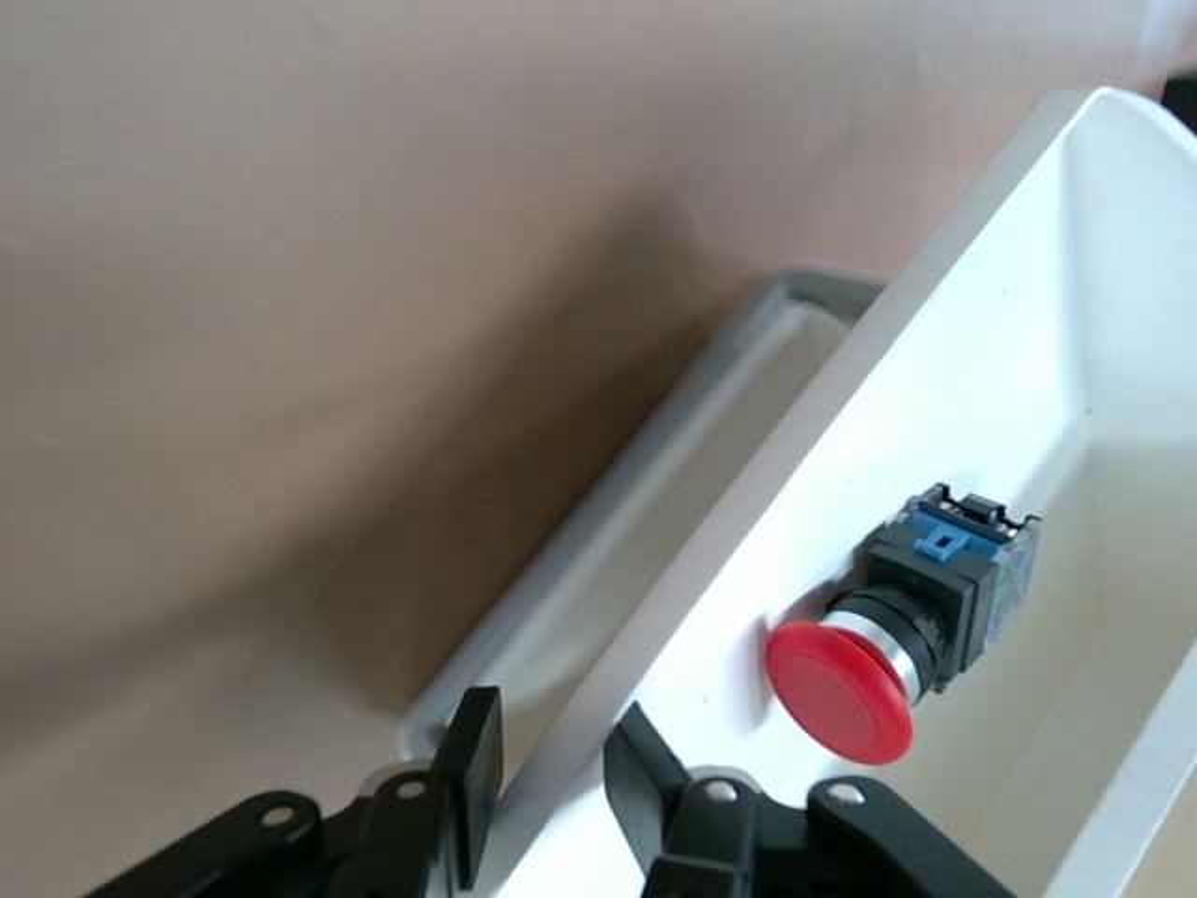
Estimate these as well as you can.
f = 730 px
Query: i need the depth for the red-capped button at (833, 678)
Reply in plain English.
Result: Maybe 7.7 in.
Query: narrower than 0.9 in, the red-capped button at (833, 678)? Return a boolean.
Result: false
